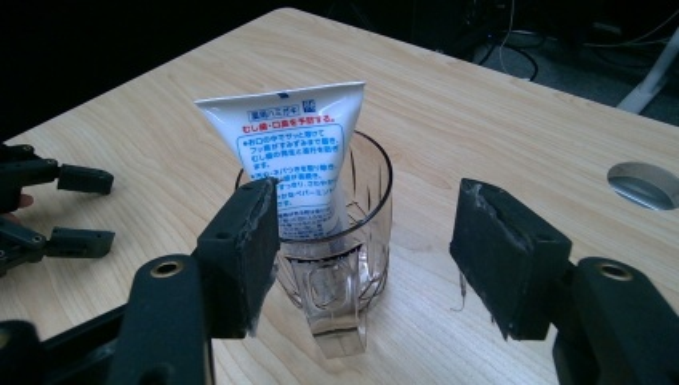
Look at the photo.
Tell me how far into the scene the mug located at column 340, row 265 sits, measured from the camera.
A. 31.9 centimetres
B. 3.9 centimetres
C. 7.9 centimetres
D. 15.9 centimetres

D

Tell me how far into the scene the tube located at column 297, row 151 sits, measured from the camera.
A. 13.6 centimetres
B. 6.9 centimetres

A

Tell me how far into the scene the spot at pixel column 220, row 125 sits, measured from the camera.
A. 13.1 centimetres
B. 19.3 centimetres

A

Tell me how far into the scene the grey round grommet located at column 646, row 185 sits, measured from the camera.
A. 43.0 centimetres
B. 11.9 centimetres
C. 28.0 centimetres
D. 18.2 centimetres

C

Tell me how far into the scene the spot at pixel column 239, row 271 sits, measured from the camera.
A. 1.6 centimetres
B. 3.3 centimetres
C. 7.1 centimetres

C

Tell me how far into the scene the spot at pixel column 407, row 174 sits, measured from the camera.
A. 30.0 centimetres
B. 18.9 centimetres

A

